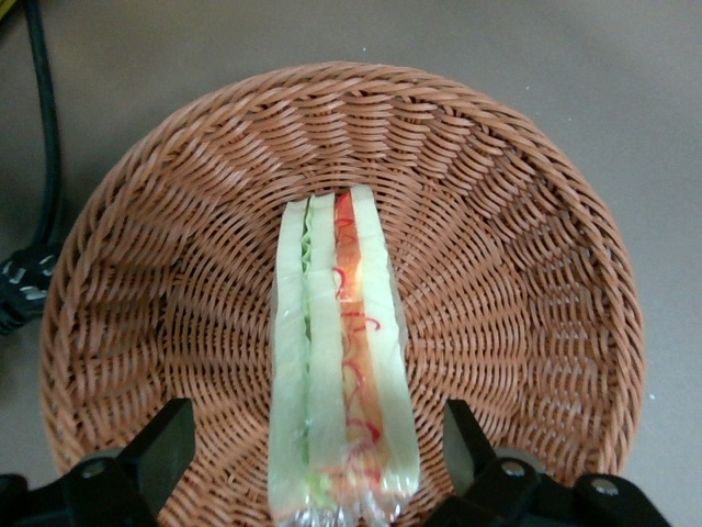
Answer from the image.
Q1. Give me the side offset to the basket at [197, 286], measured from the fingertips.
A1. 7.5 cm left

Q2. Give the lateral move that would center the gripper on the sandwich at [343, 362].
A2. 0.8 cm right

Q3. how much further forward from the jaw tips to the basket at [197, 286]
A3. 8.2 cm

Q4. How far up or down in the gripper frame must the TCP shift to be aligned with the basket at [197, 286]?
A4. 3.0 cm up

